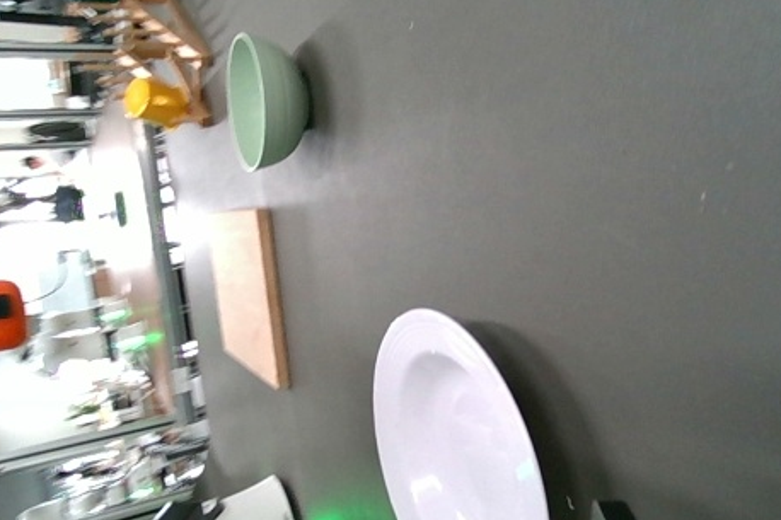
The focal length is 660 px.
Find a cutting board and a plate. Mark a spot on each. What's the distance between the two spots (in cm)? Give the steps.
Cutting board: at (241, 236), depth ≈ 92.0 cm
Plate: at (456, 450), depth ≈ 47.5 cm
Gap in the image plane ≈ 34.1 cm
Depth gap = 92.0 - 47.5 = 44.5 cm
Total distance = √(gap in the image plane² + depth gap²) = √(34.1² + 44.5²) = 56.1 cm
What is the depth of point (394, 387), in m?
0.51
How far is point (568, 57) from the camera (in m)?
0.33
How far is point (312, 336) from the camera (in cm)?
75.9
